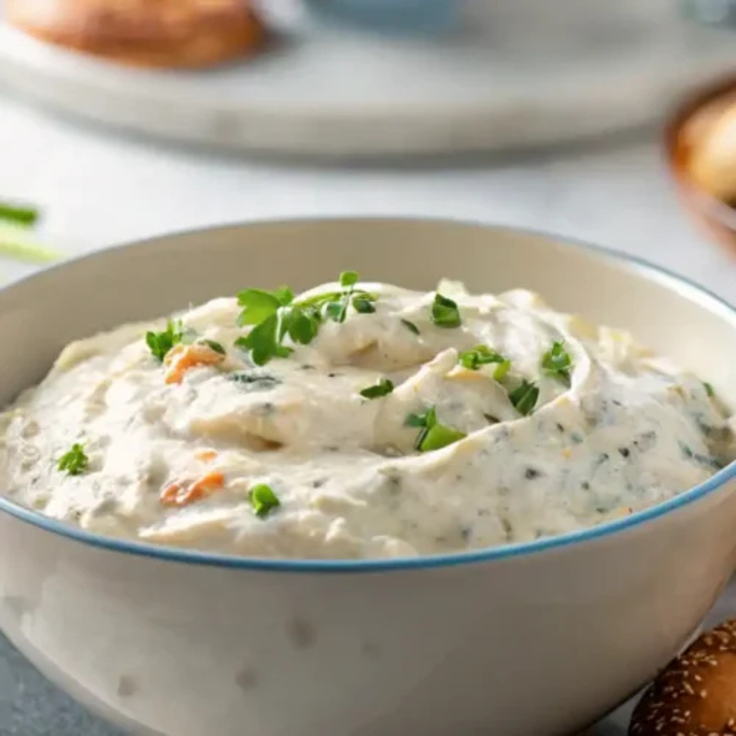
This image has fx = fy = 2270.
What is the distance between the camera and the chopped green herb at (293, 317)? Answer in a sentence.
Answer:
In this image, the depth of the chopped green herb at (293, 317) is roughly 17.2 in.
So how long's the chopped green herb at (293, 317)? Answer in a sentence.
Answer:
The estimate for the length of the chopped green herb at (293, 317) is 1.1 in.
Along whichever side is longest, how long is the diced carrot piece at (192, 490)? Answer in a sentence.
Answer:
The estimated length of the diced carrot piece at (192, 490) is 0.5 in.
